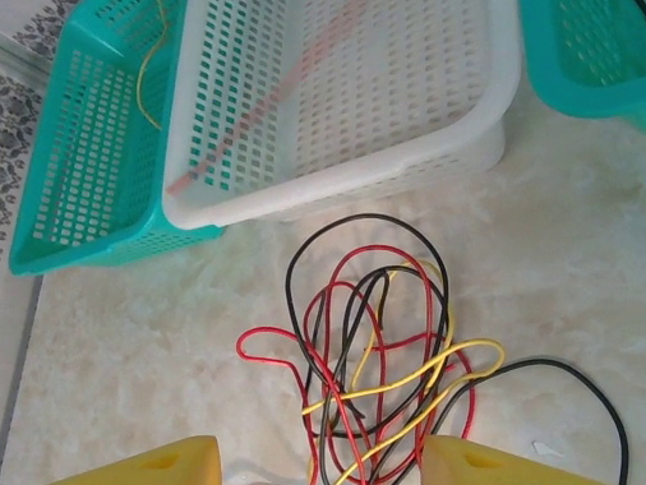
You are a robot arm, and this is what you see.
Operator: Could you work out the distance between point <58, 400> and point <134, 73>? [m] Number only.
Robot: 0.430
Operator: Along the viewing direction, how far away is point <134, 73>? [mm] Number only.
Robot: 677
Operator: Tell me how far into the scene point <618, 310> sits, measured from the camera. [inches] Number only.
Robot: 10.7
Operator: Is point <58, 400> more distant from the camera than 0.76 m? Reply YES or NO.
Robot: NO.
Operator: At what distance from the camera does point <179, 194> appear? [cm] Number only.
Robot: 37.9
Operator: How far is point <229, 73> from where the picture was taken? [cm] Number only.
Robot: 44.6
